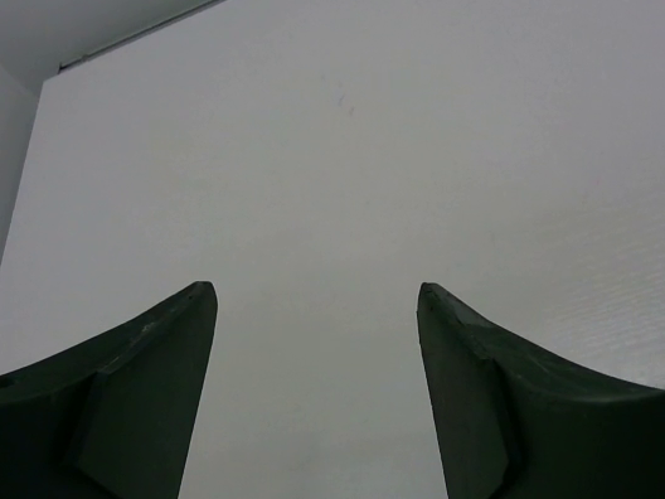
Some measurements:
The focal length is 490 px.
Query: Is the spot at pixel x=127, y=98 at less than 90 cm from the camera?
[1] No [2] Yes
Result: 2
Query: what is distance of the spot at pixel x=624, y=52 to the camera
[1] 34 cm [2] 62 cm
Result: 1
Query: From where the camera stands, is the spot at pixel x=411, y=204 or the spot at pixel x=15, y=426 closer?
[1] the spot at pixel x=411, y=204 [2] the spot at pixel x=15, y=426
Result: 2
Query: How far is the spot at pixel x=412, y=149 from me, looking through this camera?
[1] 118 cm [2] 80 cm [3] 36 cm [4] 53 cm
Result: 3
Query: Estimate how far from the lens the spot at pixel x=168, y=3 is.
[1] 39 cm [2] 144 cm [3] 93 cm [4] 60 cm
Result: 4
Query: How far from the camera would you say the spot at pixel x=449, y=82 is?
[1] 85 cm [2] 127 cm [3] 57 cm [4] 38 cm
Result: 4
